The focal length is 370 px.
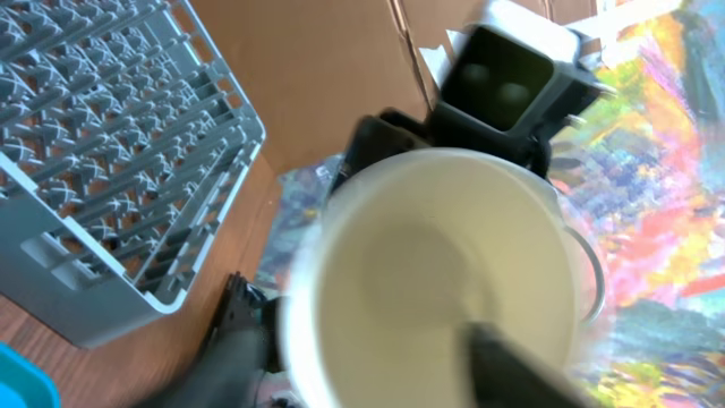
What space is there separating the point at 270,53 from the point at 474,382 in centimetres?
87.9

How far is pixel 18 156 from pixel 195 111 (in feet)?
1.018

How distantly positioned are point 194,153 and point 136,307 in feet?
1.137

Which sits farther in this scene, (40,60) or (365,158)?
(40,60)

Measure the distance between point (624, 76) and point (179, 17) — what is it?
0.996 meters

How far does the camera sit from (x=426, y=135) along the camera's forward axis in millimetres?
189

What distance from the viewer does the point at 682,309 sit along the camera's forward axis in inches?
35.76

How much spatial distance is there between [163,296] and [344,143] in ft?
2.100

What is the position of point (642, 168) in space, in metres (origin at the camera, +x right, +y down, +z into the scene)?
(0.701, -0.092, 0.914)

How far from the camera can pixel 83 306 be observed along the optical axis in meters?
0.342

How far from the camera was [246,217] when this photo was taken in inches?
30.38

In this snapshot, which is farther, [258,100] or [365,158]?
[258,100]

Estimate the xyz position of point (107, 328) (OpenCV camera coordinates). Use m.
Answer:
(-0.252, 0.121, 0.358)

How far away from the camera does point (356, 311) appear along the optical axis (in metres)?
0.104

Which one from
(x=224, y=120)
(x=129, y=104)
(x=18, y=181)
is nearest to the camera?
(x=18, y=181)

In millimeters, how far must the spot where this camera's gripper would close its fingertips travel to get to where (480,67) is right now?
119

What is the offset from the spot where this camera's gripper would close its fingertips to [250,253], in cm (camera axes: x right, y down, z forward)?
(-22.6, 6.3, 64.5)

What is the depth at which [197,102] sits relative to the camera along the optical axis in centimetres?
68.4

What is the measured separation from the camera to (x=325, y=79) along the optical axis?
0.862 m

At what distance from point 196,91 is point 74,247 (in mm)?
460

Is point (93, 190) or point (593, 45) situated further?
point (593, 45)

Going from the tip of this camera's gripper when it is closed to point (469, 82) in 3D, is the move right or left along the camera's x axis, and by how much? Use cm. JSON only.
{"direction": "right", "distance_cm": 4.7}

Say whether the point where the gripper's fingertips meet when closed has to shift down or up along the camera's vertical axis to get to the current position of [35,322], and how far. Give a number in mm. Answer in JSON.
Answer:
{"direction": "down", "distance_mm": 77}

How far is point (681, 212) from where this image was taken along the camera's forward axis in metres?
0.900

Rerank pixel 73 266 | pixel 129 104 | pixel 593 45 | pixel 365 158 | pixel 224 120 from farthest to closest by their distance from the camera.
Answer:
pixel 593 45 > pixel 224 120 > pixel 129 104 > pixel 73 266 > pixel 365 158

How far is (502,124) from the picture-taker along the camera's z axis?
0.168 metres

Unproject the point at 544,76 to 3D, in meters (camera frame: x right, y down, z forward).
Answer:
(0.072, -0.051, 0.146)
